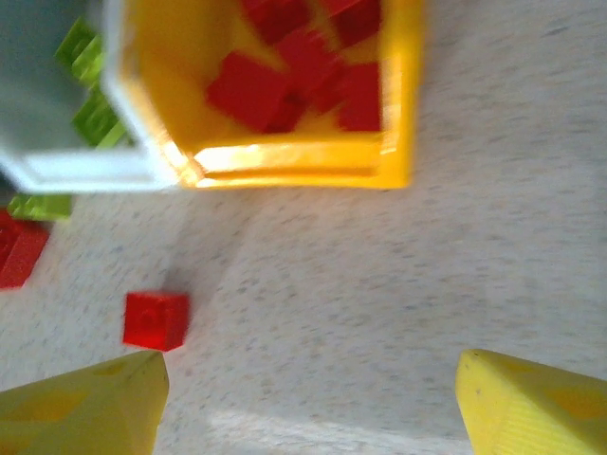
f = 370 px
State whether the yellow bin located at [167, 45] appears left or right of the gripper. left
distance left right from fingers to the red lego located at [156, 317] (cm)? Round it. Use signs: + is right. -9
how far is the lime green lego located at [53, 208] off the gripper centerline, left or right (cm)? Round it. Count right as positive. -18
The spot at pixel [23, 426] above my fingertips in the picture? No
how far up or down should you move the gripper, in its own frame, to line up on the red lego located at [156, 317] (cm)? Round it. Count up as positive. -7
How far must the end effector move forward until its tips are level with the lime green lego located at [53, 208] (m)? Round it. 0.17
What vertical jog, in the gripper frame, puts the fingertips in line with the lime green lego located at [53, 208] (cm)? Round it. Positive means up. -3
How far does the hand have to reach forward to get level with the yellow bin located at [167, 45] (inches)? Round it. 5
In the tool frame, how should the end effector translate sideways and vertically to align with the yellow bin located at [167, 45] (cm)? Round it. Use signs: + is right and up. (-7, 7)
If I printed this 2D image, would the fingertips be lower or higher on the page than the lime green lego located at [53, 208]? Lower
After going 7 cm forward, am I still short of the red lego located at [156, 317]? Yes
